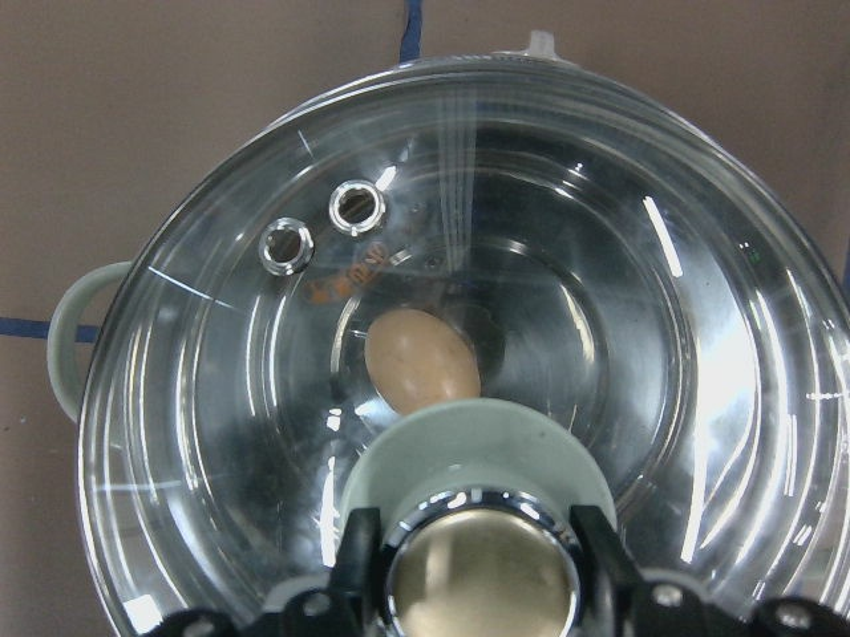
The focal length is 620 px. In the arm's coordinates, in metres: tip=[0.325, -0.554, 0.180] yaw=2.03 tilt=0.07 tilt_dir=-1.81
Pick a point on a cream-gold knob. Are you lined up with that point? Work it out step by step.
Cream-gold knob: pixel (478, 584)
Where the gripper would land: (473, 540)
Error right in the picture ≈ 0.001 m
Error up in the picture ≈ 0.005 m (measured parallel to the ground, though from here the point appears below the landing spot)
Picture right, in the arm's axes = (cos(yaw), sin(yaw)) = (cos(2.03), sin(2.03)) = (-0.443, 0.896)
Picture up, in the arm's axes = (-sin(yaw), cos(yaw)) = (-0.896, -0.443)
Move = error right · picture right + error up · picture up = 0.001 · (-0.443, 0.896) + 0.005 · (-0.896, -0.443) = (-0.005, -0.001) m
Target = tip + move = (0.325, -0.554) + (-0.005, -0.001) = (0.320, -0.555) m
Distance to move = √((-0.005)² + (-0.001)²) = 0.005 m
Lined up (within 0.02 m)? 0.005 < 0.02, so yes
